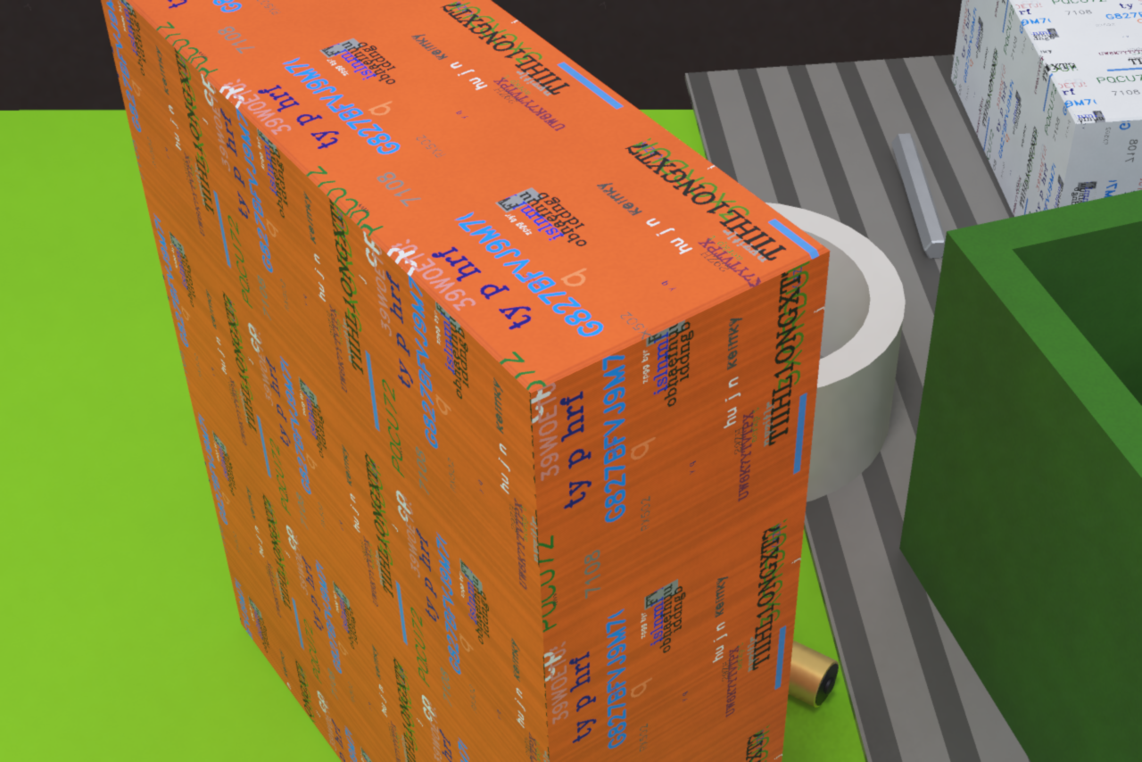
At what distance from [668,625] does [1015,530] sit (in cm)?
15.3

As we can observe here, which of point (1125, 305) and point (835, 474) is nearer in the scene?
point (1125, 305)

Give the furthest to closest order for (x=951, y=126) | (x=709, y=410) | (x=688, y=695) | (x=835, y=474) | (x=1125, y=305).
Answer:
1. (x=951, y=126)
2. (x=835, y=474)
3. (x=1125, y=305)
4. (x=688, y=695)
5. (x=709, y=410)

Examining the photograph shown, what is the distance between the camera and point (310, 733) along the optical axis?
1.608 feet

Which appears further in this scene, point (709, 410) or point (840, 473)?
point (840, 473)

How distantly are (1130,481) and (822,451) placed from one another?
15.4 cm

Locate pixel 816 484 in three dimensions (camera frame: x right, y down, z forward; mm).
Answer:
(77, 32, 546)

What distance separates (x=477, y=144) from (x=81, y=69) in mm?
807

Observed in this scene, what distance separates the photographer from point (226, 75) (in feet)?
1.123

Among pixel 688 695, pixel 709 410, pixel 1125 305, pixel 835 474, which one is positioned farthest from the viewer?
pixel 835 474

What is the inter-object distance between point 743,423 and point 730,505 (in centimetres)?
2.0

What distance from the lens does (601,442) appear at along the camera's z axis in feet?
0.950

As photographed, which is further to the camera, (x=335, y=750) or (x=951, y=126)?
(x=951, y=126)

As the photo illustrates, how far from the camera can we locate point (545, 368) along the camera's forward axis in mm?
275

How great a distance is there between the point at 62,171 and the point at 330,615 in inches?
13.31

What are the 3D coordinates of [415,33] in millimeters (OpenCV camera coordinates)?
(-31, -70, 353)

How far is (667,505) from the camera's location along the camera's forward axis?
1.020 ft

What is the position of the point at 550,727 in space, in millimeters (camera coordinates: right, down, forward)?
(-4, 65, 328)

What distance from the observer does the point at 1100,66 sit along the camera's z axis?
1.993 ft

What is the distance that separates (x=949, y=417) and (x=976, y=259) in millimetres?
52

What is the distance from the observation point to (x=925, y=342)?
0.605 metres

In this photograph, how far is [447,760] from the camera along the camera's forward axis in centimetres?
39.3

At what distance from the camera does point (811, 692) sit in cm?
48.5
